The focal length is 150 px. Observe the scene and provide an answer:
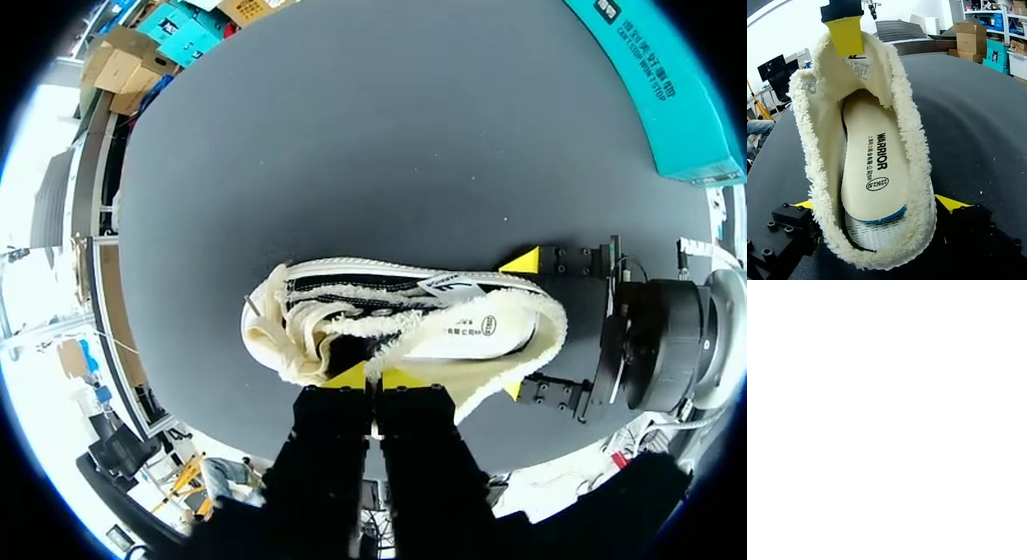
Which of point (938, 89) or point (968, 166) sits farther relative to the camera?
point (938, 89)

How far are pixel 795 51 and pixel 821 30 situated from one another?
705 millimetres

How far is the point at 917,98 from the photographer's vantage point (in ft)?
0.835

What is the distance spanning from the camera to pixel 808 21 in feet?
6.574

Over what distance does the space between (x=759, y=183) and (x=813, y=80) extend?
6.64 inches

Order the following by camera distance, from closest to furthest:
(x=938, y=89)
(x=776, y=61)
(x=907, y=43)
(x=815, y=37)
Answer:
(x=938, y=89) < (x=907, y=43) < (x=776, y=61) < (x=815, y=37)

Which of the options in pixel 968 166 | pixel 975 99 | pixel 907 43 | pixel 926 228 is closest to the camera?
pixel 926 228

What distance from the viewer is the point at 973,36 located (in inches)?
46.82

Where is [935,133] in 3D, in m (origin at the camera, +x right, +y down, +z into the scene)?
(0.057, -0.007, 0.172)

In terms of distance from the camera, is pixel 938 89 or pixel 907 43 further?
pixel 907 43

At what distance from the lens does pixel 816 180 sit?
7.4 centimetres

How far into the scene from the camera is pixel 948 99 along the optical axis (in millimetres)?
237

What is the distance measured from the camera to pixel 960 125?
176mm

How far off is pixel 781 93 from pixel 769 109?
51.65 inches

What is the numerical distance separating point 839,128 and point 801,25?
135.27 inches

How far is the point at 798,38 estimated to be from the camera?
85.39 inches

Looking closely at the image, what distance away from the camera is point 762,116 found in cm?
226.1

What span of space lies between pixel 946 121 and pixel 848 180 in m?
0.149

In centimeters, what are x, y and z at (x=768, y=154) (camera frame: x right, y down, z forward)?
(-20.5, 2.4, 20.0)

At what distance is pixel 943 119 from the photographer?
194 millimetres

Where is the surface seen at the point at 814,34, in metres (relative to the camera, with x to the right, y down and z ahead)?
(-1.435, -2.146, 2.220)

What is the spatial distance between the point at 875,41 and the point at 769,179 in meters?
0.205

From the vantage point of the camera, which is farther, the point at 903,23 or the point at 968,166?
the point at 903,23
